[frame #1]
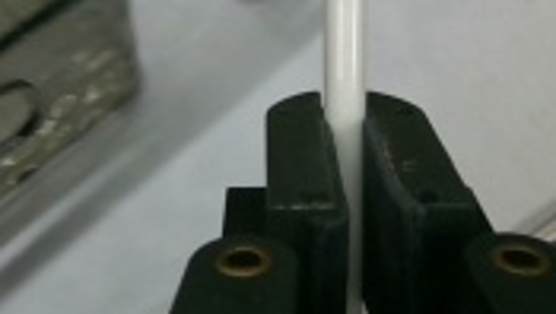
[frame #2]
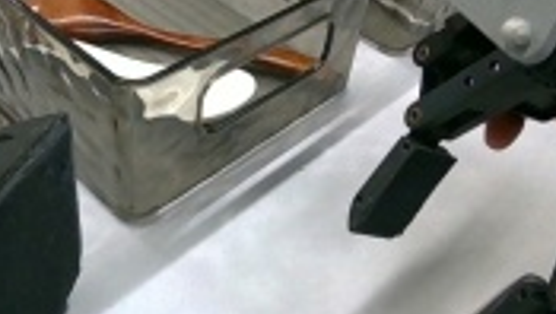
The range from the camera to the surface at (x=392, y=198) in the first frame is 8.1 cm.
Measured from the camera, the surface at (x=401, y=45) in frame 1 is 22.4 cm away.
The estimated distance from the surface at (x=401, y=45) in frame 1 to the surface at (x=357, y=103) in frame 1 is 13.9 cm.
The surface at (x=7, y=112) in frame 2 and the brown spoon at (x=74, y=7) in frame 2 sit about 16.3 cm from each other.
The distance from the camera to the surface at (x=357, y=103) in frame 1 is 9.2 cm.
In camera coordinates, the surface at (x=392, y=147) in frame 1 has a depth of 8.7 cm.
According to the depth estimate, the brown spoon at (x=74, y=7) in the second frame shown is 36.9 cm from the camera.
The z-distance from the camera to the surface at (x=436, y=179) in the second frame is 24.7 cm.
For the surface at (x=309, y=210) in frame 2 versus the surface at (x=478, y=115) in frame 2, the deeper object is the surface at (x=309, y=210) in frame 2.
